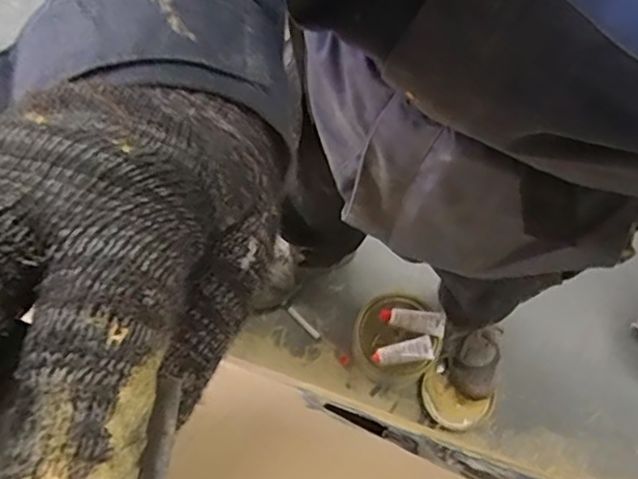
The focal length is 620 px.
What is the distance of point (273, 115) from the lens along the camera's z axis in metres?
0.208

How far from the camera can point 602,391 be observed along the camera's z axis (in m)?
1.238

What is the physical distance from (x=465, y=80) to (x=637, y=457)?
119.5 centimetres

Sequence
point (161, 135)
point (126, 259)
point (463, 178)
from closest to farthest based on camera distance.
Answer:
point (126, 259) < point (161, 135) < point (463, 178)

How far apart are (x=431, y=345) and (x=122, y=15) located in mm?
993

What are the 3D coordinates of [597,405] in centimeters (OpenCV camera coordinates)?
(56.6, 33.8, 122.7)

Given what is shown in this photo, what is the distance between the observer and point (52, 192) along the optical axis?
0.140m

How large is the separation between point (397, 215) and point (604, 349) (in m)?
1.024

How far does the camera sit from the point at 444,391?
3.964 feet

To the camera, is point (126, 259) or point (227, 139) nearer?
point (126, 259)

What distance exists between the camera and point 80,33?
7.48 inches

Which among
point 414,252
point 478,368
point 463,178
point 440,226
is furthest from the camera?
point 478,368

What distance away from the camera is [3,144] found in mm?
147

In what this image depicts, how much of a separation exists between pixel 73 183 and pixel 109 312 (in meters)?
0.033

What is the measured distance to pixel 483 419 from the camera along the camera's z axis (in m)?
1.187

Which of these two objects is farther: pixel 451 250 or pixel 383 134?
pixel 451 250

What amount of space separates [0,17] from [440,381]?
1282 millimetres

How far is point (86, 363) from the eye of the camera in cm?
12.1

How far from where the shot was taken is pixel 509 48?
25.4cm

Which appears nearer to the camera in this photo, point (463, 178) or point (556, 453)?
point (463, 178)

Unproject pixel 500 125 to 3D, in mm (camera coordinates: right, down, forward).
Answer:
(78, -49, 259)

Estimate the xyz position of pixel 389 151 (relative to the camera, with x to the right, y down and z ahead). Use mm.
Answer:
(45, -56, 388)

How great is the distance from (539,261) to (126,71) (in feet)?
1.093
